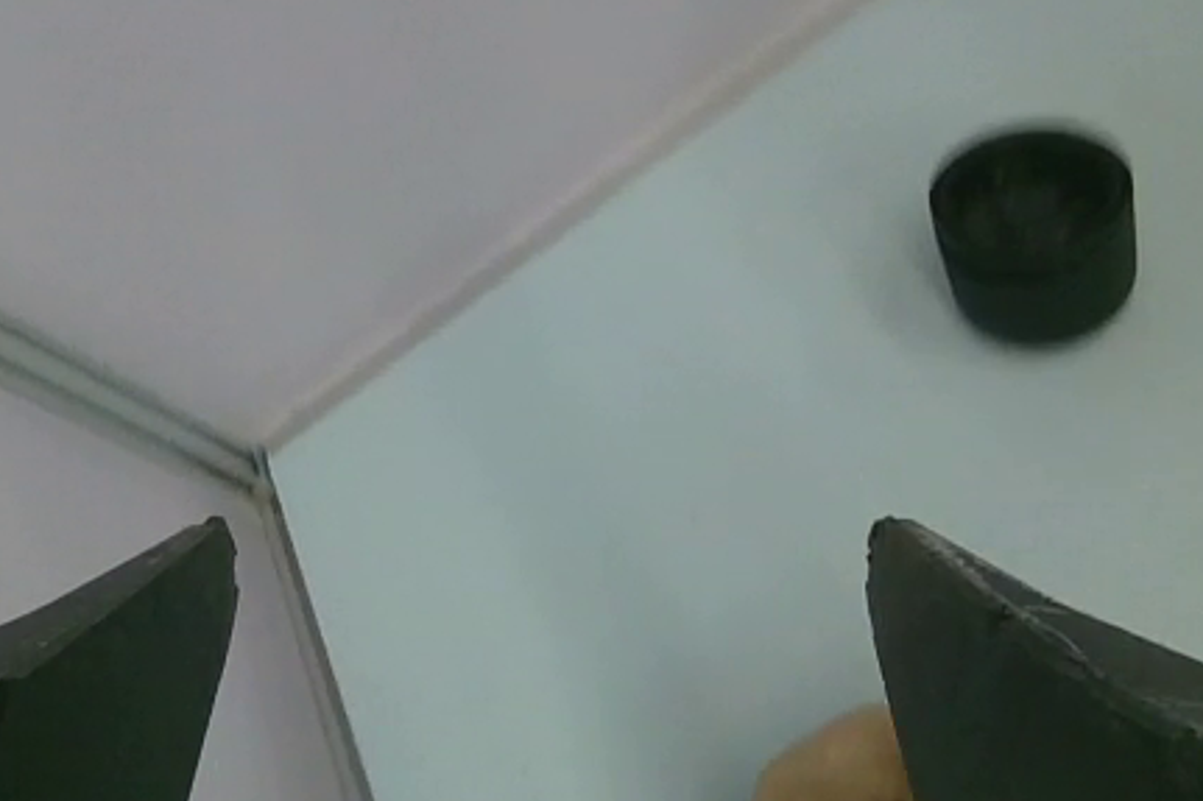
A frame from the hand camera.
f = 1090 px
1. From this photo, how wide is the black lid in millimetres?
91
